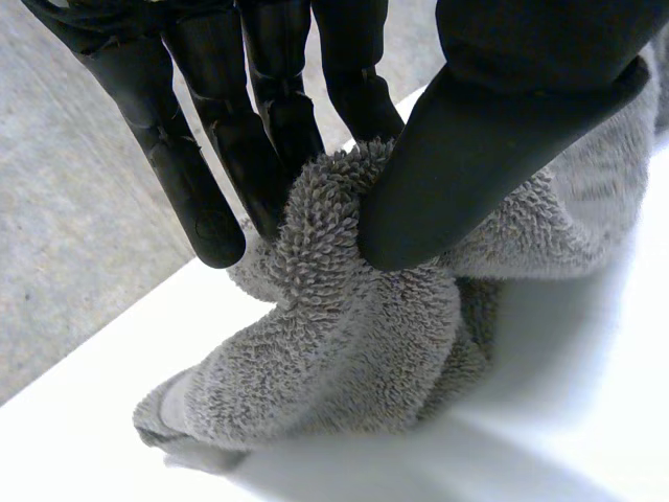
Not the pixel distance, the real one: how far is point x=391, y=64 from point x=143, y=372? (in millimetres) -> 793 millimetres
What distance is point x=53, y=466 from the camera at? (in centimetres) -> 35.3 centimetres
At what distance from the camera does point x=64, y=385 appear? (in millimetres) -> 509 millimetres
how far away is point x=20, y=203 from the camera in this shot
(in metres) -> 0.559 metres
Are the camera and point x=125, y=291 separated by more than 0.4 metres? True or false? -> true
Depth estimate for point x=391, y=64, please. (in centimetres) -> 90.3 centimetres
